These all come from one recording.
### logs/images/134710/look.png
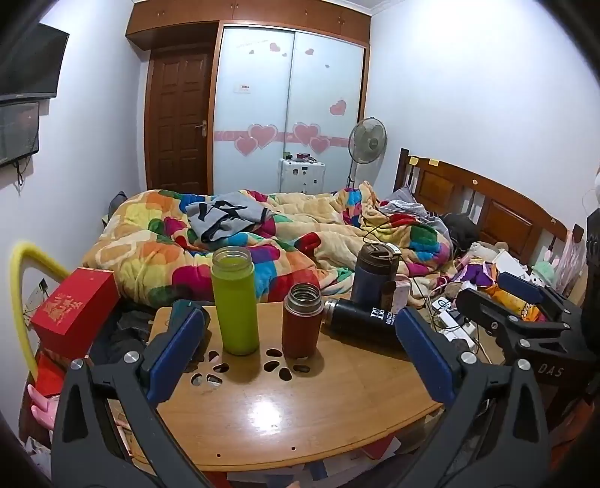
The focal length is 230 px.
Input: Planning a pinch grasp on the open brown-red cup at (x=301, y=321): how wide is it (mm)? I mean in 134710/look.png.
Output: 58 millimetres
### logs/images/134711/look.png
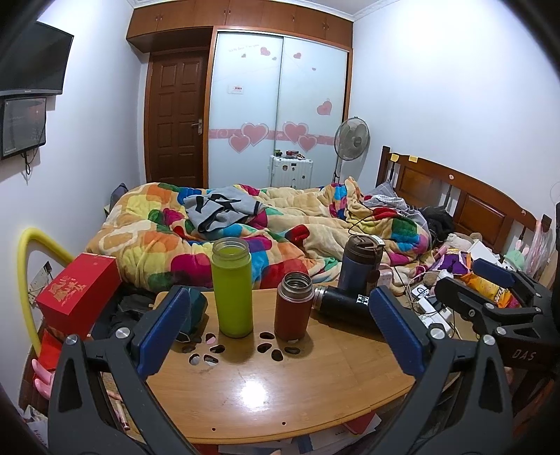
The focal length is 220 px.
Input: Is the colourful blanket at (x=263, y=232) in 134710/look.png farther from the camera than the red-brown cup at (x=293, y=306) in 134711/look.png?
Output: Yes
